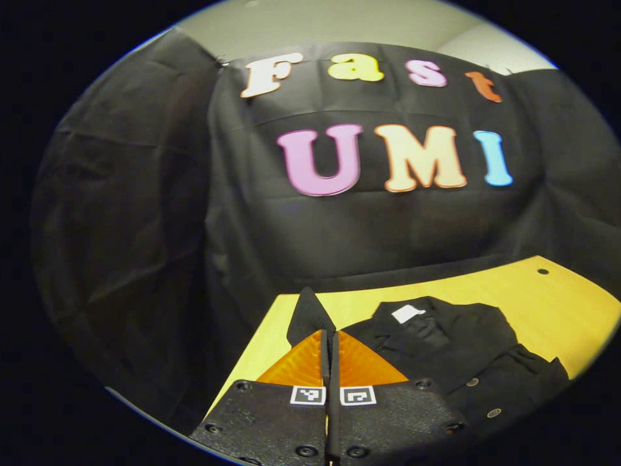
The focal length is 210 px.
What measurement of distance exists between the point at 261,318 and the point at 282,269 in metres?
0.309

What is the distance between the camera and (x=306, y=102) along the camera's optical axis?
63.7 centimetres

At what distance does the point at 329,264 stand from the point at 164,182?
65.2 centimetres

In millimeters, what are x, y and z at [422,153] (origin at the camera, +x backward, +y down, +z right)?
(-598, -324, 387)

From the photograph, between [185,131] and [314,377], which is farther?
[185,131]

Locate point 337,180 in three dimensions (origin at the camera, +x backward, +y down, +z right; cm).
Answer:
(-67.1, -20.4, 9.1)

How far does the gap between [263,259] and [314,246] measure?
0.725 feet

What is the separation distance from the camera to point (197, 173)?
25.88 inches

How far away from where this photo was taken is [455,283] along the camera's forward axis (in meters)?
0.490

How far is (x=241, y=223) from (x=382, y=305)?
61.0 centimetres

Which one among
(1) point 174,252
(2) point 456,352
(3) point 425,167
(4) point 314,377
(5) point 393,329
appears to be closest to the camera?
(4) point 314,377

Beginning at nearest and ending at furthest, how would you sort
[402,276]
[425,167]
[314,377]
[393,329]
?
1. [314,377]
2. [393,329]
3. [425,167]
4. [402,276]

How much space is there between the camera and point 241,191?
0.761m

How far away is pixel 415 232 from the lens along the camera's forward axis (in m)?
0.666

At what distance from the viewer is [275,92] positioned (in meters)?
0.646

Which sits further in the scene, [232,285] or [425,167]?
[232,285]

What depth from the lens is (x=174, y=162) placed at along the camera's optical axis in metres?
0.520

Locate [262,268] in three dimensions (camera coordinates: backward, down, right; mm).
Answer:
(-817, 166, -201)

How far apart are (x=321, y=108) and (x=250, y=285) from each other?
0.847m

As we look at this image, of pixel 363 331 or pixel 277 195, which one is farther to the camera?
pixel 277 195

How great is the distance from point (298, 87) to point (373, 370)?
36.56 inches

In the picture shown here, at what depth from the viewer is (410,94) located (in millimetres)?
560

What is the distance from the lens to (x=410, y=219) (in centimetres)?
65.6
